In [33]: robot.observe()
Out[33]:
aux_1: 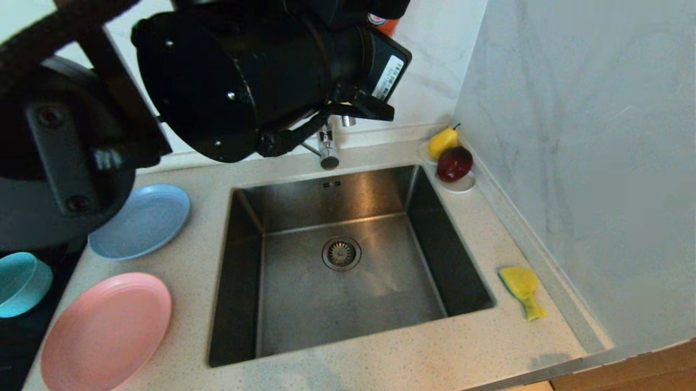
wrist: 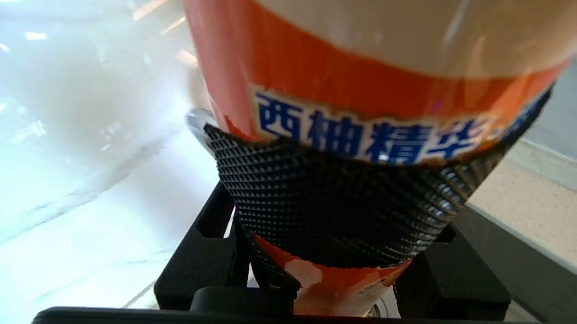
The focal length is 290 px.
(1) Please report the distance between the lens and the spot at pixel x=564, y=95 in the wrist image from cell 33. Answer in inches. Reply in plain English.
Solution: Looks like 14.2 inches.
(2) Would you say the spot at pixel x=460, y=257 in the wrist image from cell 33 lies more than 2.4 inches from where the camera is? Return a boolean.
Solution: True
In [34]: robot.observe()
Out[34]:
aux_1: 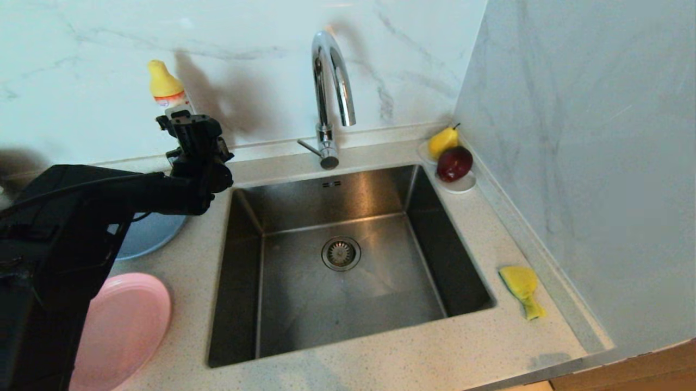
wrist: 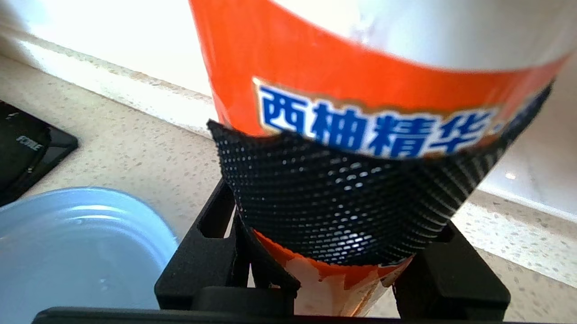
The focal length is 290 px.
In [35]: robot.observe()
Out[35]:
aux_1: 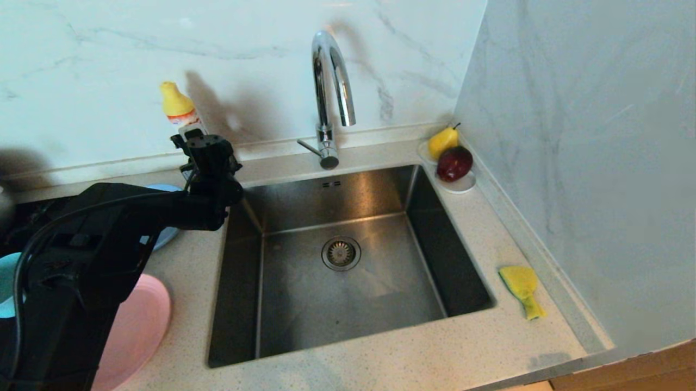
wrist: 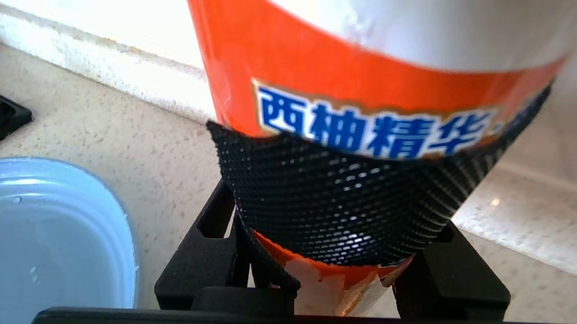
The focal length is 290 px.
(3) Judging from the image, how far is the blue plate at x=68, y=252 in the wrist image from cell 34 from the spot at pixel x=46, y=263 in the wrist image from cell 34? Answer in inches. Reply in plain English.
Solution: 0.6 inches
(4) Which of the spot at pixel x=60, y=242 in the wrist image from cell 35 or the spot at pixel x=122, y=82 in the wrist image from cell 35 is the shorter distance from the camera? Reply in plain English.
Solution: Pretty sure it's the spot at pixel x=60, y=242 in the wrist image from cell 35.
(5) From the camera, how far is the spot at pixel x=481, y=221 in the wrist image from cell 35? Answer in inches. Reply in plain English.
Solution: Somewhere near 6.5 inches.
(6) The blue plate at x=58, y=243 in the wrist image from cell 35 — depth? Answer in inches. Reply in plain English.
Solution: 6.4 inches from the camera.
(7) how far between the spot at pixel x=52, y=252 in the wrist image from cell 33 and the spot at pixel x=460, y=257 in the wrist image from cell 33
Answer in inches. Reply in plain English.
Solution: approx 21.2 inches
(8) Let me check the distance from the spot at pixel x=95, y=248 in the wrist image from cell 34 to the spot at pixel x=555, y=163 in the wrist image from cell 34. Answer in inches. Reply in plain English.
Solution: 11.2 inches
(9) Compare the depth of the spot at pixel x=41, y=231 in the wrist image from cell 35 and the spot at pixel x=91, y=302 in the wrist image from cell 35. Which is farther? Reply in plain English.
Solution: That's the spot at pixel x=41, y=231 in the wrist image from cell 35.
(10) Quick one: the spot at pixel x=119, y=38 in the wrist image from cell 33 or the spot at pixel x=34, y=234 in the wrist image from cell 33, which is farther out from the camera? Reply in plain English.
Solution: The spot at pixel x=34, y=234 in the wrist image from cell 33 is deeper.
